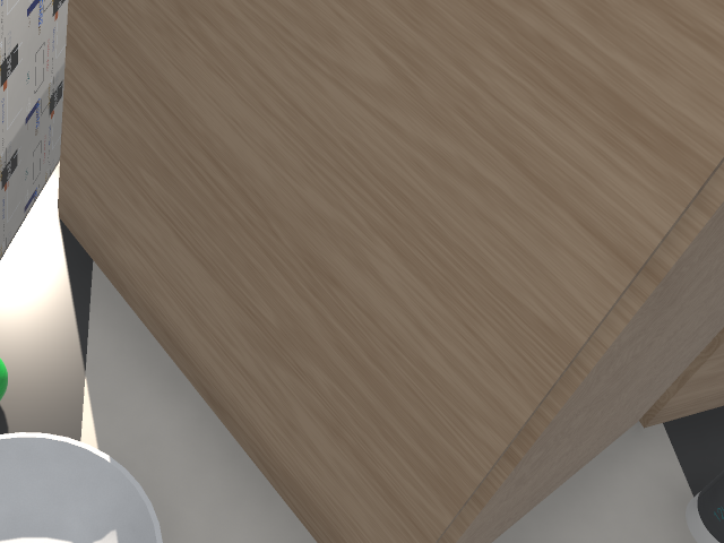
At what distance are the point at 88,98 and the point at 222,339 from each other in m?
0.17

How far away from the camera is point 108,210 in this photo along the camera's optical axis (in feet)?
1.93

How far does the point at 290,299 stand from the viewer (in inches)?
18.35

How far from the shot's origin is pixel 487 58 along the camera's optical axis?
32.0cm

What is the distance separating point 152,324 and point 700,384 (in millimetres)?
383

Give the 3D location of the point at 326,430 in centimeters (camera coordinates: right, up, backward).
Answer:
(-1.9, -8.6, -48.6)

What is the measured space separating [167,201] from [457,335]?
0.721 ft

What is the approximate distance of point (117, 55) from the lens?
50.8cm

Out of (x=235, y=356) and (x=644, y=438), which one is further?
(x=644, y=438)

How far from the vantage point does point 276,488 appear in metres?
0.55

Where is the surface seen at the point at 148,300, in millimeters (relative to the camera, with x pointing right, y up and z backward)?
(-140, -19, -590)

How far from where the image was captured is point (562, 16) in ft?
0.96

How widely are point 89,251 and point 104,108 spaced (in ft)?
0.43

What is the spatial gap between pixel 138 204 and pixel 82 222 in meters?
0.09

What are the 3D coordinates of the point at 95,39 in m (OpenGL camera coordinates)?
(-0.154, 0.135, -0.519)

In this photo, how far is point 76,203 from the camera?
620 millimetres

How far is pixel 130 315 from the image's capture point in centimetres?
61.1

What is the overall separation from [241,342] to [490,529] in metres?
0.18

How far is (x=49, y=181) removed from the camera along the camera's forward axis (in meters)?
0.67
